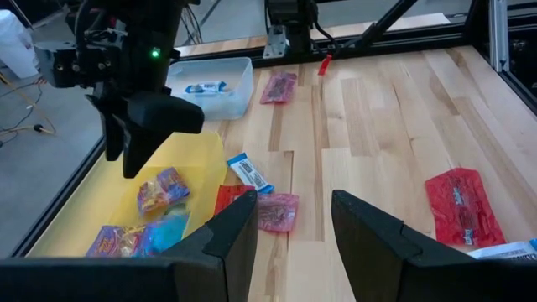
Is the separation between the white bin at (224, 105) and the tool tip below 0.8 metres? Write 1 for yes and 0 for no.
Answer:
1
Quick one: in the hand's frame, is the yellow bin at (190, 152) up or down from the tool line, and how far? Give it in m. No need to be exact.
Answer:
Down: 0.09 metres.
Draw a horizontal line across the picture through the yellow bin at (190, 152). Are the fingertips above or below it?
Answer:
Below.
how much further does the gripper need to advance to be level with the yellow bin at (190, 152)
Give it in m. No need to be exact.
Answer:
0.31 metres.
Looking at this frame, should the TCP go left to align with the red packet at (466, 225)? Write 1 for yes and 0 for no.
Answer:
0
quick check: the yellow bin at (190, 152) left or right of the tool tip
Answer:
Left.
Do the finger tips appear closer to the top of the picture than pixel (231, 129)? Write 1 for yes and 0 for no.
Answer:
0.
